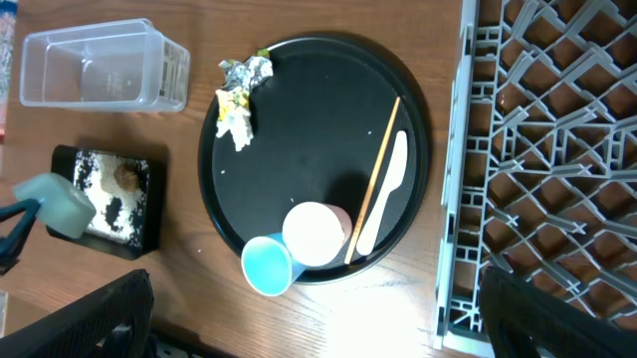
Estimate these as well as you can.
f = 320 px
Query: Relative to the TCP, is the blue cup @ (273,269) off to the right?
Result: no
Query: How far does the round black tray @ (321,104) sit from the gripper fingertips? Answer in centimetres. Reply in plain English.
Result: Straight-line range from the fingertips to the round black tray @ (321,104): 40.8cm.
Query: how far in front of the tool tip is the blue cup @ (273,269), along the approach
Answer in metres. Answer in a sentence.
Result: The forward offset of the blue cup @ (273,269) from the gripper's fingertips along the gripper's axis is 0.264m.
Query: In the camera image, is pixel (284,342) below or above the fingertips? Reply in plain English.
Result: Pixel (284,342) appears below the fingertips in the camera image.
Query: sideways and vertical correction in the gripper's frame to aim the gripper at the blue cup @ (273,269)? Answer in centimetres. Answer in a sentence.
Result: Aligning the claw with the blue cup @ (273,269) in the gripper frame takes 5.8cm to the left and 21.6cm down.
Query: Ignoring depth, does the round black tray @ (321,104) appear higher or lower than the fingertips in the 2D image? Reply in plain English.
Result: The round black tray @ (321,104) is higher in the 2D image.
